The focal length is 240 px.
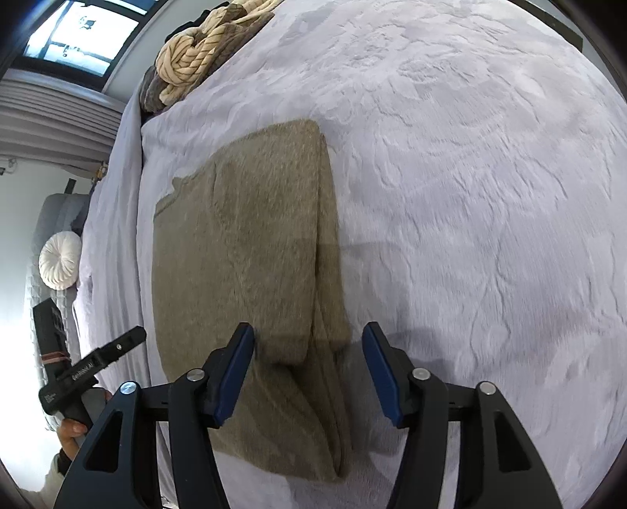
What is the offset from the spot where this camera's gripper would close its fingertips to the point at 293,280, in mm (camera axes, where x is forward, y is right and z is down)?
(4, -9, -29)

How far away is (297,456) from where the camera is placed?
11.8 centimetres

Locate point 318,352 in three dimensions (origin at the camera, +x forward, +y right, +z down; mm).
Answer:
(129, 5, 48)

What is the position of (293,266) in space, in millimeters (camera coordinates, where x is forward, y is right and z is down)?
(135, -8, 0)

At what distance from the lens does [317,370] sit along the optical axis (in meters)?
0.128

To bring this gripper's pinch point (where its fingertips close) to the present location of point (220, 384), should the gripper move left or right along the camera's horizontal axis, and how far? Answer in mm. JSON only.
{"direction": "left", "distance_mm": 31}

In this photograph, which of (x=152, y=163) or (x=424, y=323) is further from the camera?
(x=152, y=163)

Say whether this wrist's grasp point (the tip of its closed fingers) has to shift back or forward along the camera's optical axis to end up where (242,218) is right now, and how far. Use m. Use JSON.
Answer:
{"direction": "forward", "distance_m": 0.031}

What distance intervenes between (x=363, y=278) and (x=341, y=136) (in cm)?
9.9

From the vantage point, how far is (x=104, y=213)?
576 mm

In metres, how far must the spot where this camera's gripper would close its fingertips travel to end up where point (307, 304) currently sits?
0.016

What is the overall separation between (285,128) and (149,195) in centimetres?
35.2

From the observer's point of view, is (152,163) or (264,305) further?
(152,163)

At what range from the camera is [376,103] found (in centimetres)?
13.1

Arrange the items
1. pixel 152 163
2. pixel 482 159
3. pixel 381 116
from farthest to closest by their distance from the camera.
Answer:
pixel 152 163
pixel 381 116
pixel 482 159

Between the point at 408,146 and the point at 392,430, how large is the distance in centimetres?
16.6

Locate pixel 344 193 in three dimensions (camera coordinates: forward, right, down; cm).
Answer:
(14.9, 2.3, -4.7)

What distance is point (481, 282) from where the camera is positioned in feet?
0.310

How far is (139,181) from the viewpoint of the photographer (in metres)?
0.435

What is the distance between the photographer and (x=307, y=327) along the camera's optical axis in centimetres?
12.9

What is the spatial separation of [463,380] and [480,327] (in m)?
0.028

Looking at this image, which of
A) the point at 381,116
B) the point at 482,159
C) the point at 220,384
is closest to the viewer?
the point at 220,384

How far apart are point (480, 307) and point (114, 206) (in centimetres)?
74.7

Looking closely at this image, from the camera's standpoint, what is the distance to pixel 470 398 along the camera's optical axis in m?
0.062

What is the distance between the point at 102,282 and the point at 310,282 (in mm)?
677

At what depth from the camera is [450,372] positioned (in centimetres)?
9.6

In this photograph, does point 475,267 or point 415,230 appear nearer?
point 475,267
